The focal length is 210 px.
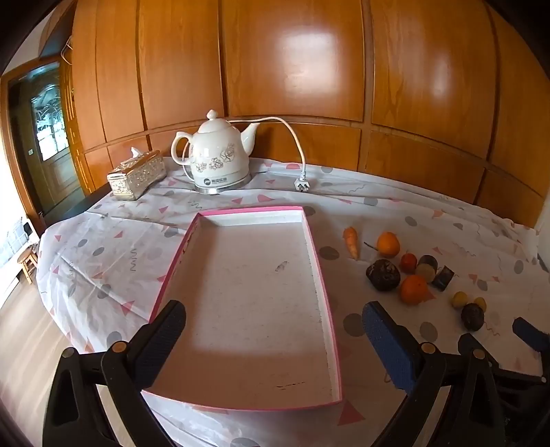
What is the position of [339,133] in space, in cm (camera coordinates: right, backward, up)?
(16.6, -46.6, 26.8)

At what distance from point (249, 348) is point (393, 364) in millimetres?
163

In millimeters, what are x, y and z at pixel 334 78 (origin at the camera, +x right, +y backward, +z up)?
(148, -381, 384)

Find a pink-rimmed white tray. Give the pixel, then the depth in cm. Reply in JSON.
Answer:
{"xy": [315, 268], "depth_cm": 25.3}

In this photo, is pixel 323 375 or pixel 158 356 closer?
pixel 158 356

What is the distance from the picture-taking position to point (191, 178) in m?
0.546

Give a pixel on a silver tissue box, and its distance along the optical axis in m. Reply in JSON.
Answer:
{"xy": [136, 175], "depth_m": 0.498}

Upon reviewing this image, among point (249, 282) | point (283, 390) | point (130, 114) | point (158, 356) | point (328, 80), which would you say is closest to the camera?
point (158, 356)

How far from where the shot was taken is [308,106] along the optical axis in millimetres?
448

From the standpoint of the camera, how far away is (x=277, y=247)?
31.8 centimetres

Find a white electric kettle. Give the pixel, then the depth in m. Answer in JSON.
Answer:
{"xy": [220, 158], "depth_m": 0.439}

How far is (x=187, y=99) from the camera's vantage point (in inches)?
20.57

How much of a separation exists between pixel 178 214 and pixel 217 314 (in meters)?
0.274

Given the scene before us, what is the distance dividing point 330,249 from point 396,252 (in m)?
0.107

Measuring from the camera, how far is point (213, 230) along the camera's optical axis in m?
0.359

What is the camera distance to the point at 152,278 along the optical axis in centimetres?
27.8

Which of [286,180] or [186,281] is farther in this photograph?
[286,180]

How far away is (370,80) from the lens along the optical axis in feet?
1.160

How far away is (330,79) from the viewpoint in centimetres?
38.5

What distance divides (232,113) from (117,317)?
56.9cm
